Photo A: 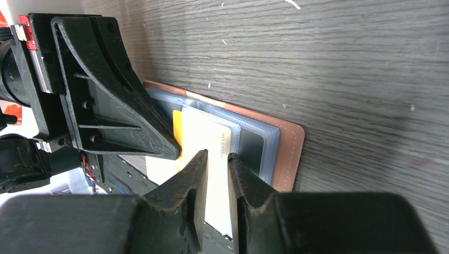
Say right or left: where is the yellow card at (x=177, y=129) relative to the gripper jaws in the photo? Left
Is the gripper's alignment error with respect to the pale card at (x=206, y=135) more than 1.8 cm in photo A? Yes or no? No
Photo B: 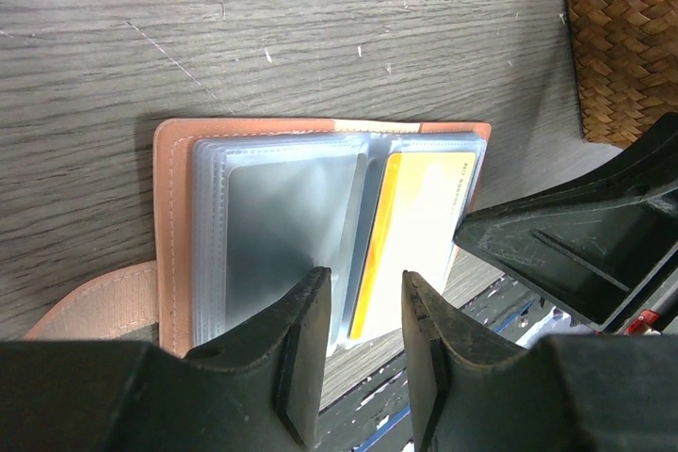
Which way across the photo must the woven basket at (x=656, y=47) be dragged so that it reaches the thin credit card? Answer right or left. Left
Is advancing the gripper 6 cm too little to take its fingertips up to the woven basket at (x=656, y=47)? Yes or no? Yes
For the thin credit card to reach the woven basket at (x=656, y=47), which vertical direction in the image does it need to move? Up
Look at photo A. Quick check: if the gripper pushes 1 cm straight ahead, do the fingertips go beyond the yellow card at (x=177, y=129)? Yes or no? No
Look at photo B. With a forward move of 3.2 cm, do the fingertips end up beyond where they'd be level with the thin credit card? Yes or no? No
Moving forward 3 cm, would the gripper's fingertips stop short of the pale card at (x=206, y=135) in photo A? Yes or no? No
